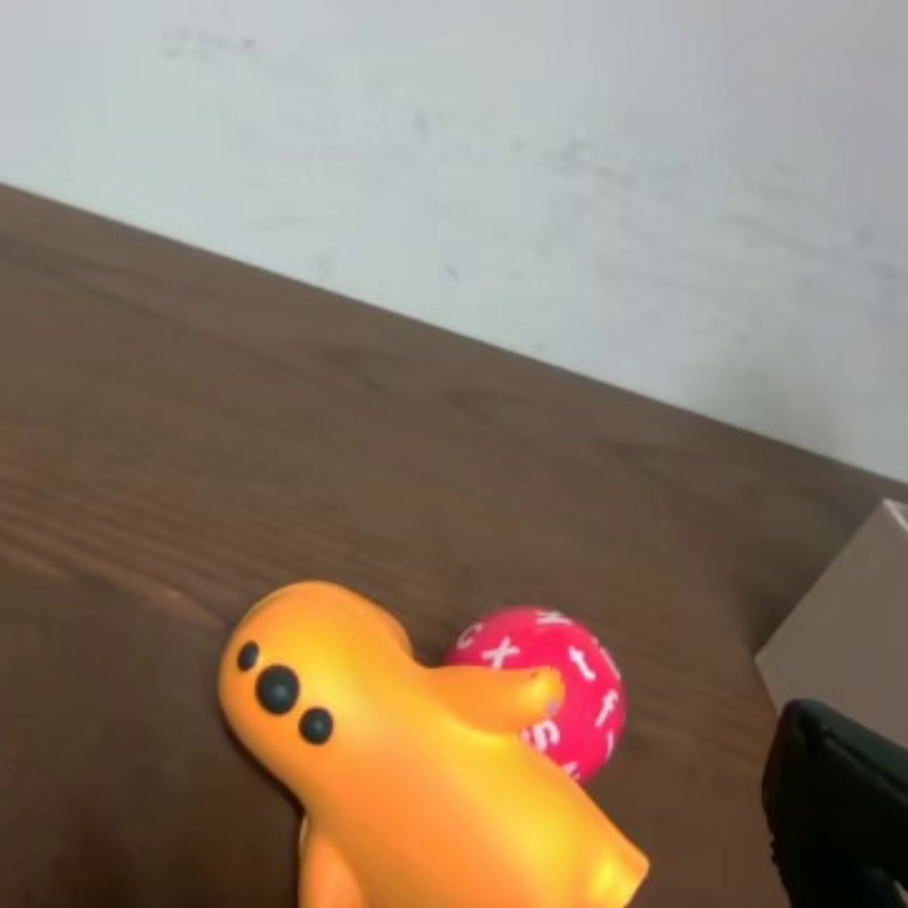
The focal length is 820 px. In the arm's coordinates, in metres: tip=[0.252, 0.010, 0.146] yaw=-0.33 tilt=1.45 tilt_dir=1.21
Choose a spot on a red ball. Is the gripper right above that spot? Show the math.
Red ball: at (523, 639)
Spot straight below the gripper: below the image
Offset right in the image ≈ 0.089 m
Offset up in the image ≈ 0.136 m
Image right, in the arm's axes = (cos(yaw), sin(yaw)) = (cos(-0.33), sin(-0.33)) = (0.946, -0.324)
Image up, in the arm's axes = (-sin(yaw), cos(yaw)) = (0.324, 0.946)
Move = offset right × image right + offset up × image up = 0.089 × (0.946, -0.324) + 0.136 × (0.324, 0.946) = (0.128, 0.100) m
New position = tip + move = (0.252, 0.010) + (0.128, 0.100) = (0.380, 0.110) m
Length of the move = √(0.128² + 0.100²) = 0.162 m
Lined up (within 0.02 m)? 0.162 ≥ 0.02, so no
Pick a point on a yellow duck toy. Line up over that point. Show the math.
Yellow duck toy: at (450, 823)
Spot straight below the gripper: below the image
Offset right in the image ≈ 0.059 m
Offset up in the image ≈ 0.067 m
Image right, in the arm's axes = (cos(yaw), sin(yaw)) = (cos(-0.33), sin(-0.33)) = (0.946, -0.324)
Image up, in the arm's axes = (-sin(yaw), cos(yaw)) = (0.324, 0.946)
Move = offset right × image right + offset up × image up = 0.059 × (0.946, -0.324) + 0.067 × (0.324, 0.946) = (0.078, 0.044) m
New position = tip + move = (0.252, 0.010) + (0.078, 0.044) = (0.330, 0.054) m
Length of the move = √(0.078² + 0.044²) = 0.090 m
Already lined up (within 0.02 m)? 0.090 ≥ 0.02, so no
